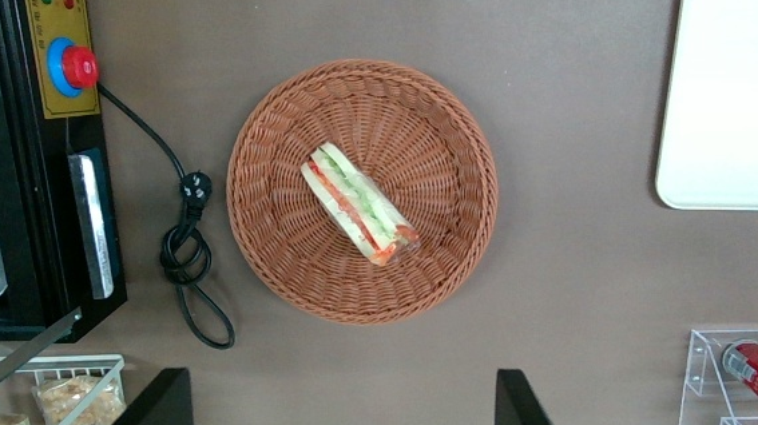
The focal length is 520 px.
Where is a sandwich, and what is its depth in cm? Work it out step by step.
Pixel: (357, 203)
Endpoints: (336, 222), (376, 187)
Size in pixels = √((376 - 336)² + (222 - 187)²) = 53 px
True size ≈ 5.4 cm
Distance from the camera = focal length × true size / size in pixels = 520 × 5.4 / 53 = 53.0 cm
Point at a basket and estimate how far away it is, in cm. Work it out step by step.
Pixel: (451, 150)
Endpoints: (226, 192), (497, 192)
Size in pixels = 497 - 226 = 271 px
True size ≈ 29.1 cm
Distance from the camera = focal length × true size / size in pixels = 520 × 29.1 / 271 = 55.8 cm
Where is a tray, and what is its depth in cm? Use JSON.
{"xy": [745, 83], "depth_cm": 57.6}
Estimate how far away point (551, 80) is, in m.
0.580
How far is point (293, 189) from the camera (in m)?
0.600
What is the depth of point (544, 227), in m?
0.622
